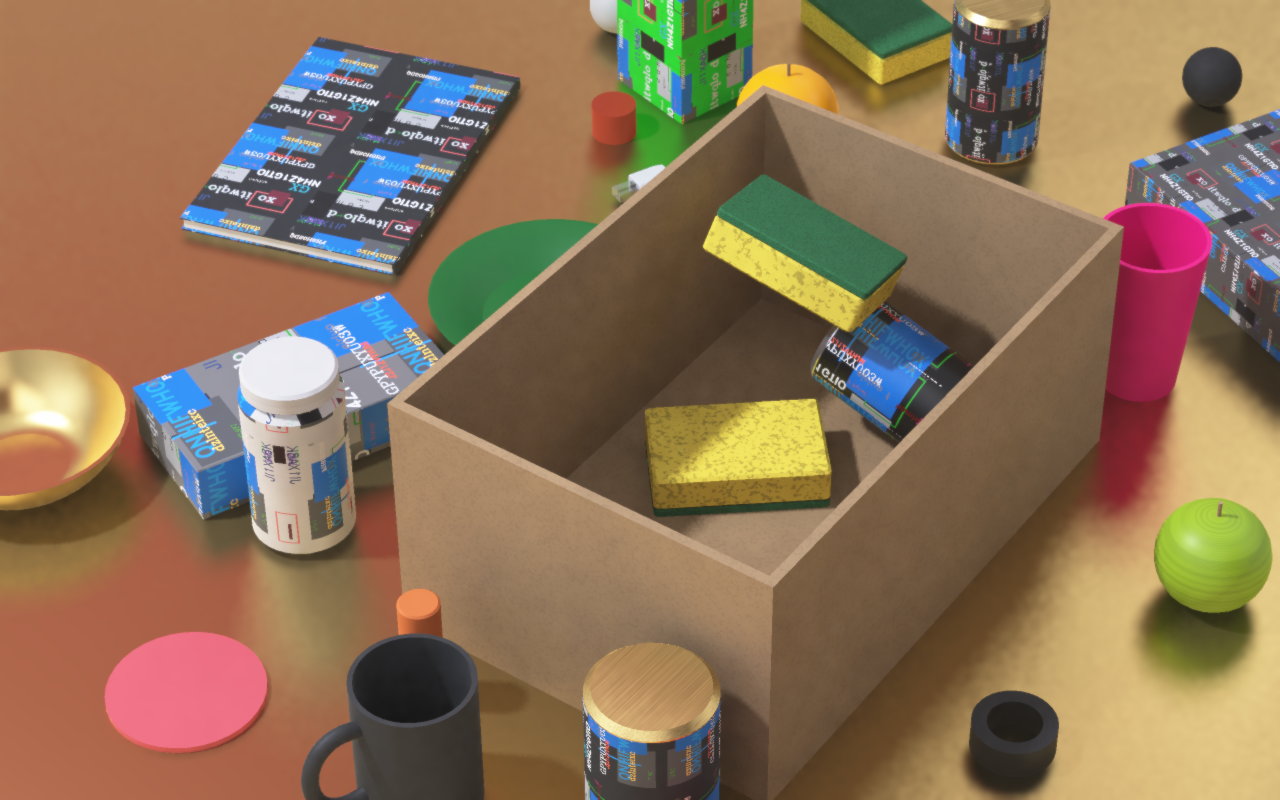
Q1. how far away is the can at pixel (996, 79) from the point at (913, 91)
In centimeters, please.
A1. About 13 cm.

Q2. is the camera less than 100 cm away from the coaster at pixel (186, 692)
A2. No.

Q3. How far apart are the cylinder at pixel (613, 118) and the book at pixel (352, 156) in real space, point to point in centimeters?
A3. About 19 cm.

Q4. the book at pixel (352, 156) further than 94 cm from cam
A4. Yes.

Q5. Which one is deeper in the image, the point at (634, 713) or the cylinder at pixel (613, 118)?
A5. The cylinder at pixel (613, 118).

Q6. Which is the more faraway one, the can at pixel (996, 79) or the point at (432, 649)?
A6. The can at pixel (996, 79).

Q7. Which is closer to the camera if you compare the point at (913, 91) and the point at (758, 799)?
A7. The point at (758, 799).

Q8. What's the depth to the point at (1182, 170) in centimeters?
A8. About 214 cm.

